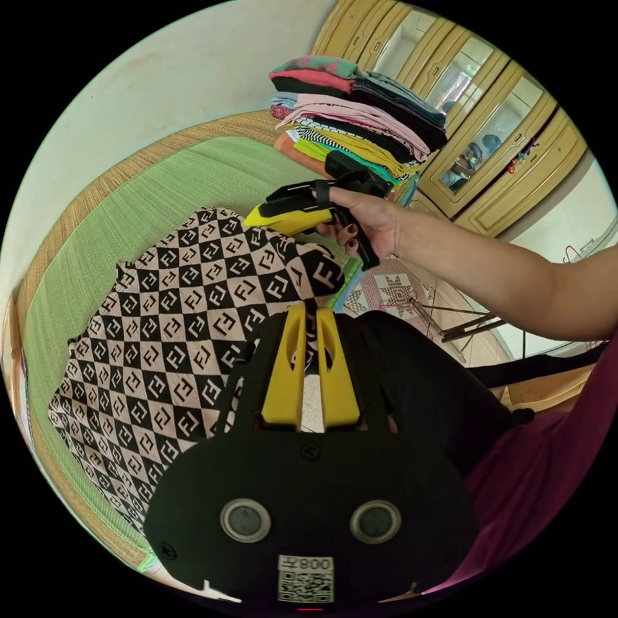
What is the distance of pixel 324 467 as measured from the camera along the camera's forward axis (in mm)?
42

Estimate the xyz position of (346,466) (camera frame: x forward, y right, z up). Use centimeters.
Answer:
(4.2, 1.0, -4.6)

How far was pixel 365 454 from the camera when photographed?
4.5cm

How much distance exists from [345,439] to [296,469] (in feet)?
0.060

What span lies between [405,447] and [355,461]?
1.8 cm

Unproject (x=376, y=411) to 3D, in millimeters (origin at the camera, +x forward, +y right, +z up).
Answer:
(62, 26, -39)

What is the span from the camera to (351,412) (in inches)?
2.48

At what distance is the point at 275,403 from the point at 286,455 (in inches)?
0.91

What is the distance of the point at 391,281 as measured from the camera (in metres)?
1.184

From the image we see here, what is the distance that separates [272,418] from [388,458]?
0.044m

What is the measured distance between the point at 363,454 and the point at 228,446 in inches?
1.72

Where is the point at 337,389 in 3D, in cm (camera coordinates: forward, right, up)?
(7.2, 1.1, -3.2)

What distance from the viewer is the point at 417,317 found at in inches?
43.65

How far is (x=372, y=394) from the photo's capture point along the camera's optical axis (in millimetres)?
68

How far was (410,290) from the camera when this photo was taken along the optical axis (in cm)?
117.0

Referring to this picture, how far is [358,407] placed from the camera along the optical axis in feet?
0.213

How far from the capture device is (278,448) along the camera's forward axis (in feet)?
0.154
